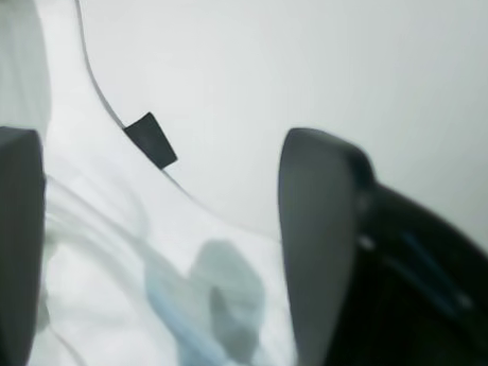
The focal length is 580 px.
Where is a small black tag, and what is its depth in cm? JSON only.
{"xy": [145, 134], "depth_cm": 21.6}
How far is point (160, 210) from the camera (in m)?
0.209
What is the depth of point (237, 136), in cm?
20.7
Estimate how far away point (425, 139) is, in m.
0.192
